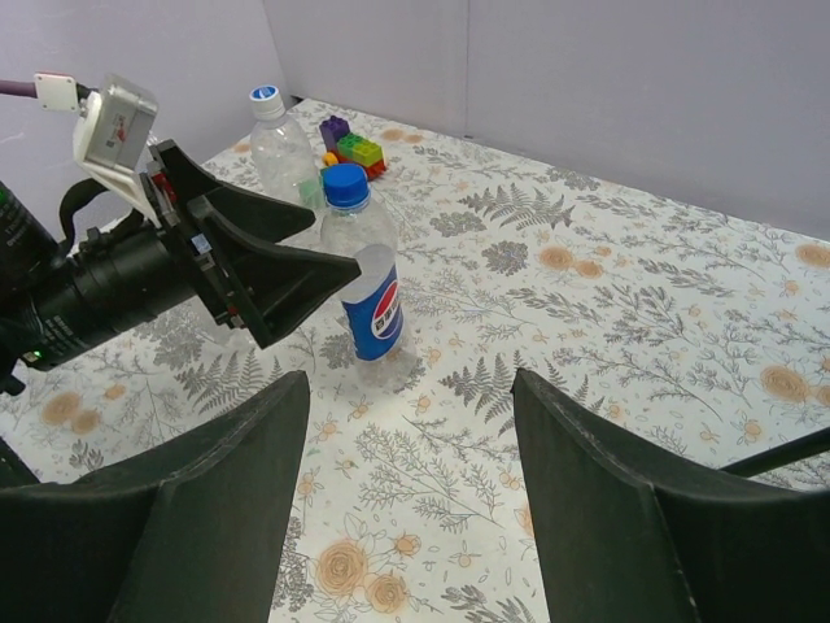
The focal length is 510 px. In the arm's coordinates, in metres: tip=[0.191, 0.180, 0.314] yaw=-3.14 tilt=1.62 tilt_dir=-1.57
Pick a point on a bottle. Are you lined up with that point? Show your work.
Bottle: pixel (358, 227)
Where the gripper would land if it went straight down: below the image
Error right in the image: about -0.053 m
Error up in the image: about 0.208 m
Image right, in the arm's axes = (cos(yaw), sin(yaw)) = (cos(-3.14), sin(-3.14)) = (-1.000, -0.002)
Image up, in the arm's axes = (-sin(yaw), cos(yaw)) = (0.002, -1.000)
Move = error right * image right + error up * image up = -0.053 * (-1.000, -0.002) + 0.208 * (0.002, -1.000) = (0.053, -0.208) m
Goal = tip + move = (0.191, 0.180) + (0.053, -0.208) = (0.244, -0.028) m
Length of the move = sqrt(0.053^2 + (-0.208)^2) = 0.215 m
Lined up (within 0.02 m)? 0.215 >= 0.02, so no
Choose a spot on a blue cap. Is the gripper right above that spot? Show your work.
Blue cap: pixel (344, 181)
Where the gripper would land if it went straight down: below the image
Error right in the image: about -0.057 m
Error up in the image: about 0.216 m
Image right, in the arm's axes = (cos(yaw), sin(yaw)) = (cos(-3.14), sin(-3.14)) = (-1.000, -0.002)
Image up, in the arm's axes = (-sin(yaw), cos(yaw)) = (0.002, -1.000)
Move = error right * image right + error up * image up = -0.057 * (-1.000, -0.002) + 0.216 * (0.002, -1.000) = (0.057, -0.216) m
Goal = tip + move = (0.191, 0.180) + (0.057, -0.216) = (0.248, -0.036) m
Length of the move = sqrt(0.057^2 + (-0.216)^2) = 0.223 m
Lined up (within 0.02 m)? 0.223 >= 0.02, so no
